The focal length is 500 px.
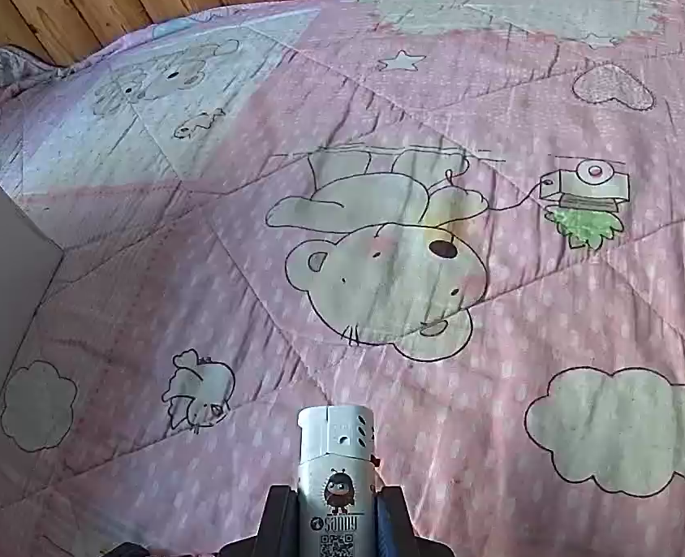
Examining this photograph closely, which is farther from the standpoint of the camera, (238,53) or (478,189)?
(238,53)

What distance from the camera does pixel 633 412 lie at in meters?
0.139

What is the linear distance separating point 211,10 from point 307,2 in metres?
0.121

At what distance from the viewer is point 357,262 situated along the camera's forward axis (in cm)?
20.7

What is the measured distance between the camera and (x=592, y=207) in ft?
0.632

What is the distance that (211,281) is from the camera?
0.223 metres

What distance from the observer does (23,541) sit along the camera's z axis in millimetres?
169

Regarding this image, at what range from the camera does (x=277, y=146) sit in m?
0.274

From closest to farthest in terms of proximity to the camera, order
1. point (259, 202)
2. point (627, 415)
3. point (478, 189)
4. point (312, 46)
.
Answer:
point (627, 415) → point (478, 189) → point (259, 202) → point (312, 46)

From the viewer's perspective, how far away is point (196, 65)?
15.22 inches

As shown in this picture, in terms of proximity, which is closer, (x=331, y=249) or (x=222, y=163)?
(x=331, y=249)

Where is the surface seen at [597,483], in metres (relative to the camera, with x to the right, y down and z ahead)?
(0.079, 0.059, 0.129)

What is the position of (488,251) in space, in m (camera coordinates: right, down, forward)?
(0.058, -0.012, 0.193)

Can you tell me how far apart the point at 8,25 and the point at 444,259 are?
0.660 meters

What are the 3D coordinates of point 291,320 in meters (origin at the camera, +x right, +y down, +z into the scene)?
(-0.020, 0.017, 0.199)

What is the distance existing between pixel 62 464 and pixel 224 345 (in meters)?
0.095

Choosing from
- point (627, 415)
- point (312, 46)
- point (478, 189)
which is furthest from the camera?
point (312, 46)

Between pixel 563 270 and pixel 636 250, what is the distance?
34 millimetres

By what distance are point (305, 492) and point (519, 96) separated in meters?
0.231

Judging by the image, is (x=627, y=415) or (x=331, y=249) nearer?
(x=627, y=415)

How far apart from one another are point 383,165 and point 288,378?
0.116 m

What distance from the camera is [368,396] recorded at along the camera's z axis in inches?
6.63

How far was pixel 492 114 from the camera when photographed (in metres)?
0.244
